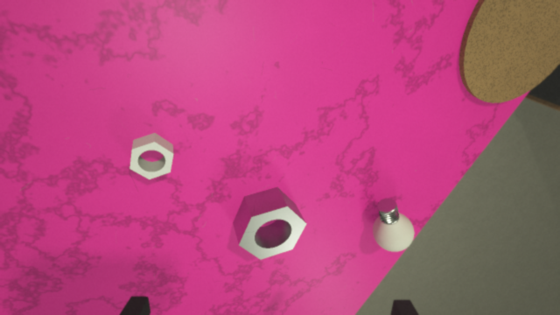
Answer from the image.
To grab the nut at (148, 165), do I steer left or right?
left

Sideways move to line up with the coaster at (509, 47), please. Give it in centimeters.
15.0 right

For alignment with the spot at (314, 89), would you move the gripper left or right?
right

From what the wrist cam shows, up or down to be dead-on the nut at (148, 165)?
up

Is the bulb rightward of where the gripper currently is?
Yes

gripper has to go right for the spot at (16, 241)?
No

how much further does the gripper need to advance to be level with the bulb
Give it in centimeters.
9.3

What's the range from the camera to the spot at (144, 131)? Give it in centimeters.
16.2

